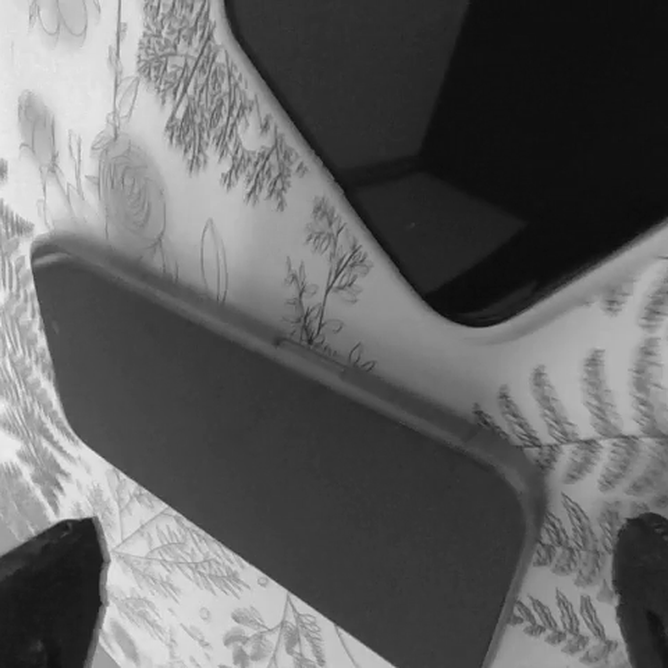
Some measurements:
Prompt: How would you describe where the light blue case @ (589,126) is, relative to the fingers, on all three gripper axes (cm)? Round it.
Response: Move 3 centimeters to the right, 6 centimeters up and 0 centimeters forward.

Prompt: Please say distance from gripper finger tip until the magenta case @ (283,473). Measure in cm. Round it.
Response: About 4 centimeters.

